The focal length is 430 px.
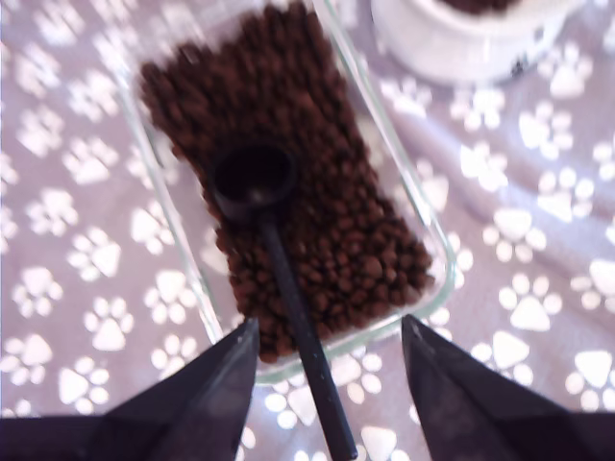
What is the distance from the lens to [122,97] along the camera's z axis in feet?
0.97

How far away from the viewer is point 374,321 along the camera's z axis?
0.20m

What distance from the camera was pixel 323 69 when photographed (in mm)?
228

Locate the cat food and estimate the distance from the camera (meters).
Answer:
(327,231), 0.236 meters

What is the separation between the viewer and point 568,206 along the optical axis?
25.3 centimetres

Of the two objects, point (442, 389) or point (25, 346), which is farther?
point (25, 346)

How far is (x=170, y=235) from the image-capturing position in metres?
0.28

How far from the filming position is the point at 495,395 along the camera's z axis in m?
0.08

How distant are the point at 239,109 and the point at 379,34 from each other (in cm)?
11.1

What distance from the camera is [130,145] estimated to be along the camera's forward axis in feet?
0.95

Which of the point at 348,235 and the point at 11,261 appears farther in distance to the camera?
the point at 11,261

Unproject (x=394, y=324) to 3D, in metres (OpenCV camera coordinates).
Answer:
(0.037, 0.041, 0.202)

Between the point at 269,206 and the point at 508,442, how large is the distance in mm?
168

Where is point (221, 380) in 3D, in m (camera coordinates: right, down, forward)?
(-0.021, 0.033, 0.098)

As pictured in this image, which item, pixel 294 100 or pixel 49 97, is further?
pixel 49 97

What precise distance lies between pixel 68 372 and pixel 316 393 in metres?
0.18

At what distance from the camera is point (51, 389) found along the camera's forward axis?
27.0 cm

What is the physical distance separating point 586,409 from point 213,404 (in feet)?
0.75

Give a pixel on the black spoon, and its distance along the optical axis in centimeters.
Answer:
(253, 179), 24.1 centimeters
